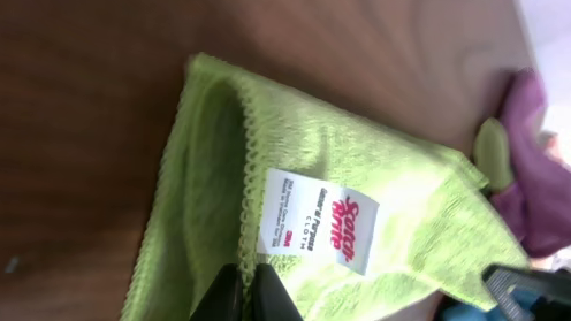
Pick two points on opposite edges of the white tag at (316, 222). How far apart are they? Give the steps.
Real size ≈ 2.8 cm
Opposite edges: (310, 255), (325, 182)
Size in the image = √((325 - 310)² + (255 - 182)²) = 75 px
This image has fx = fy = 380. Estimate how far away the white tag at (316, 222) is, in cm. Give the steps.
Depth = focal length × real size / size in the image = 380 × 2.8 / 75 = 14.2 cm
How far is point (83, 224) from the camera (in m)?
0.094
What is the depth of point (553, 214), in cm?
37.6
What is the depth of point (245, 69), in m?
0.124
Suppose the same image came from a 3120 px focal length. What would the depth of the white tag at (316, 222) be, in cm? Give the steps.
Depth = focal length × real size / size in the image = 3120 × 2.8 / 75 = 116.5 cm
